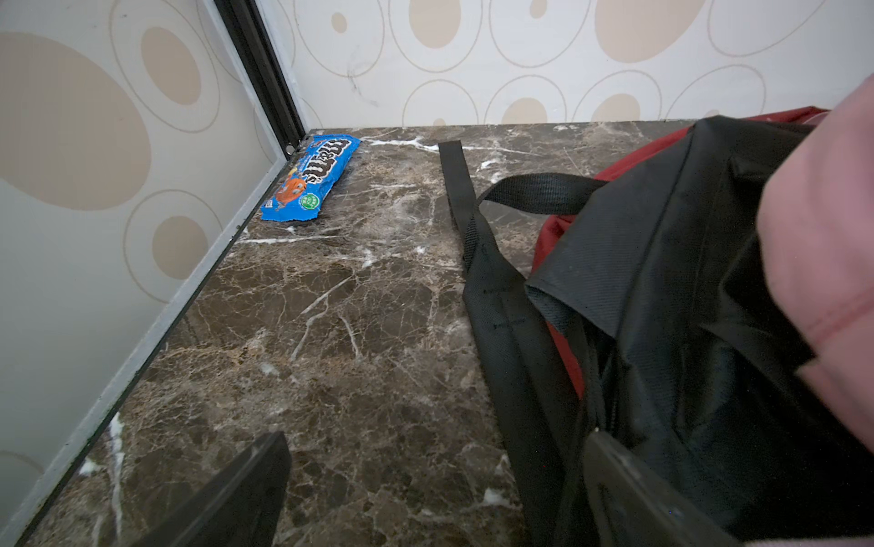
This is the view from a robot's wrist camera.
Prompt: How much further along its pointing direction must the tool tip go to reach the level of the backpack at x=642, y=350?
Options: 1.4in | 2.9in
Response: 1.4in

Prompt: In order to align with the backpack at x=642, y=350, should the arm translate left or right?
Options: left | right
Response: right

